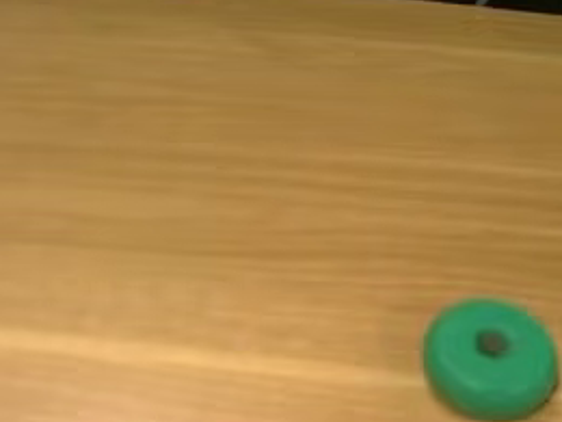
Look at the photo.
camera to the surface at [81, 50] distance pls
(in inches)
The depth is 22.2 inches.

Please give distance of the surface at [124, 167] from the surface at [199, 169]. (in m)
Roughly 0.041 meters in a straight line.

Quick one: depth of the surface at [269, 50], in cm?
The depth is 56.7 centimeters.

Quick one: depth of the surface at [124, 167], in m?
It's 0.471 meters away.

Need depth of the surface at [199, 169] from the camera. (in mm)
About 471 millimeters.

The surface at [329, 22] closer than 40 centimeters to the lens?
Nope.

